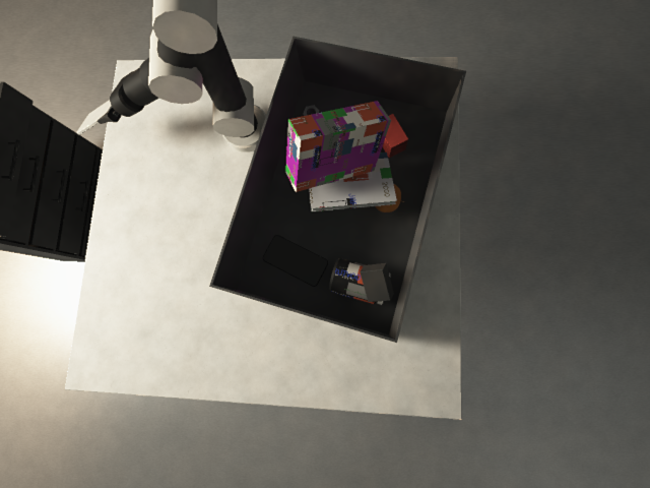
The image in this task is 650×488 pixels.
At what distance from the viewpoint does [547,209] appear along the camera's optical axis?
5.421 feet

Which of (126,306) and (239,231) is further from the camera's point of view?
(126,306)

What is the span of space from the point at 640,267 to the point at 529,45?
1088 millimetres

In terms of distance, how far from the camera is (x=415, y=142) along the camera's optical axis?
39.48 inches

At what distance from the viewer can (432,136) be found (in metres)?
1.002

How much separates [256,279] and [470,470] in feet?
3.931

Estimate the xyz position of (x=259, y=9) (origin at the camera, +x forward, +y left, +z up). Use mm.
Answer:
(1951, 329, 1175)

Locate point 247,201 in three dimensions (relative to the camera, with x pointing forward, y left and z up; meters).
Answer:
(0.882, 0.176, 0.096)

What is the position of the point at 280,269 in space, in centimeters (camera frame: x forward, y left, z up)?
(97.5, 11.1, -6.5)

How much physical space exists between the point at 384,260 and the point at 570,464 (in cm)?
123.3

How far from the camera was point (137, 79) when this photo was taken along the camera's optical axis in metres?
0.779

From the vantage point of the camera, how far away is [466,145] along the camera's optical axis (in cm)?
173.3

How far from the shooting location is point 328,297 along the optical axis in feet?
3.124

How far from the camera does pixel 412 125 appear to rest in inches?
39.84

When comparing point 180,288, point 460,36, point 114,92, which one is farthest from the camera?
point 460,36

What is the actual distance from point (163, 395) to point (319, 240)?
53.8 centimetres

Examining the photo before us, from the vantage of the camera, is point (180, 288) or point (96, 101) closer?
point (180, 288)

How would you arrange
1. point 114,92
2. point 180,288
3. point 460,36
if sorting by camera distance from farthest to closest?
1. point 460,36
2. point 180,288
3. point 114,92

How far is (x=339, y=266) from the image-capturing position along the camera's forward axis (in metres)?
0.883

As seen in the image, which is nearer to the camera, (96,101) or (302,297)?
(302,297)

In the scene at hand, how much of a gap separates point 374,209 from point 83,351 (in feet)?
2.682

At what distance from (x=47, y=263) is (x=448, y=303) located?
181.5 centimetres

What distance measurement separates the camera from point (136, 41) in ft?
6.502
